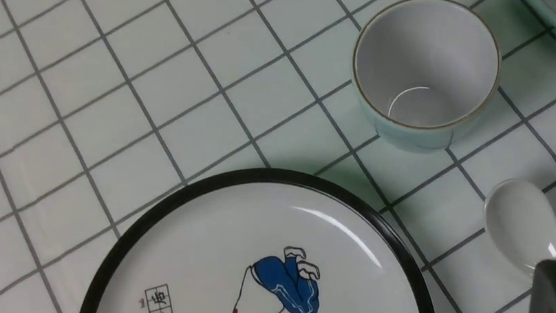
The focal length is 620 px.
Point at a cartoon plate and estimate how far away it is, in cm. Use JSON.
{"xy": [199, 238], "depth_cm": 35.5}
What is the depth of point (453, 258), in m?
0.35
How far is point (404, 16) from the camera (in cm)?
32.9
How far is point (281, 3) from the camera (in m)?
0.41
